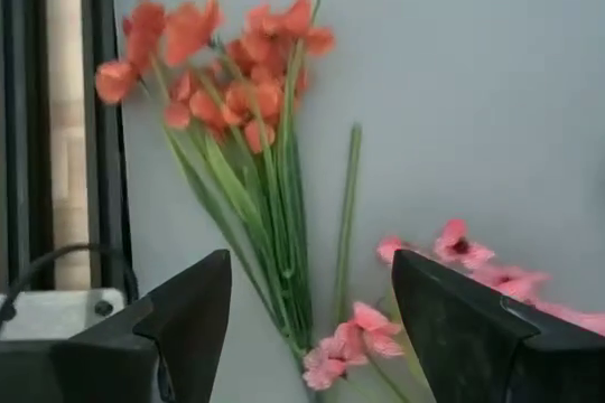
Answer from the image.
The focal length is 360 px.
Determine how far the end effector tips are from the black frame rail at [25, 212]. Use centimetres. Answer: 19.2 cm.
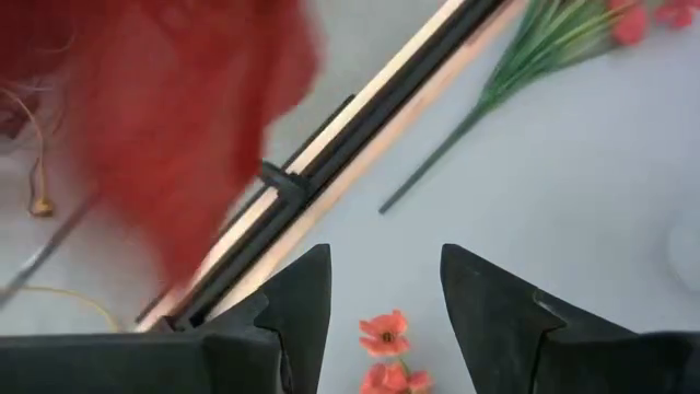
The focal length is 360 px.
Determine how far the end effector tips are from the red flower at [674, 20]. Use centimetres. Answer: 32.8 cm.
